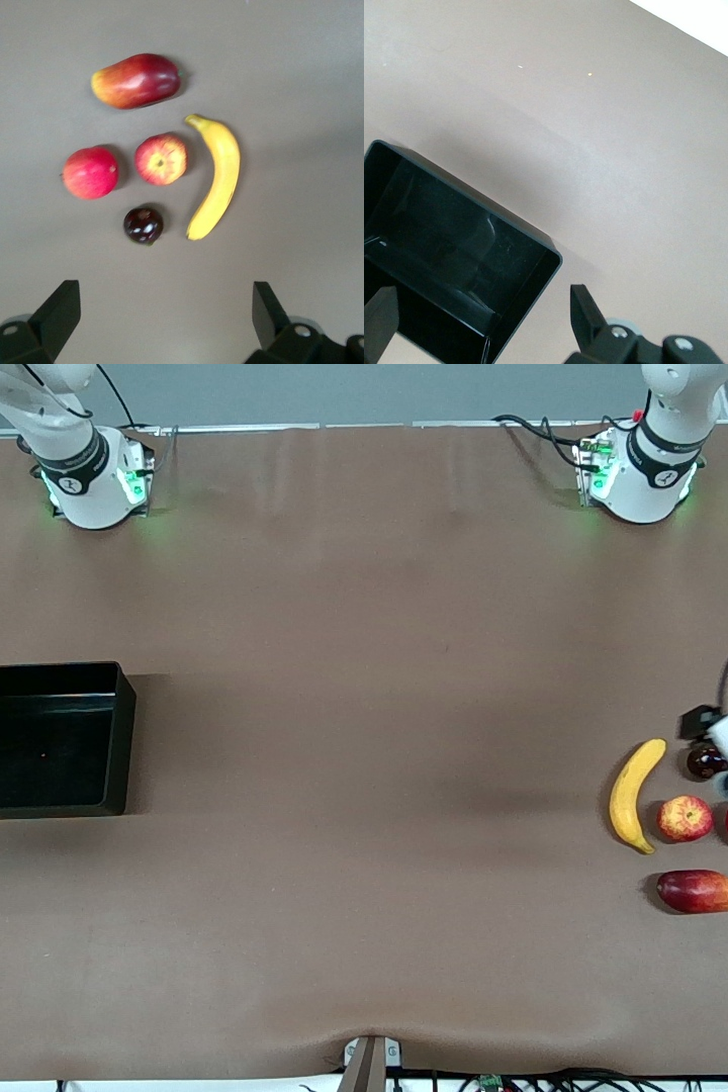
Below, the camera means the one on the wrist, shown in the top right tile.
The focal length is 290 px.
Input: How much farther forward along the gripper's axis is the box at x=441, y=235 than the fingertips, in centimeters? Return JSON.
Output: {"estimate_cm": 36.2}
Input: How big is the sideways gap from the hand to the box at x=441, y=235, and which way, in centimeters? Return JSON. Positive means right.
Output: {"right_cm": -9.8}
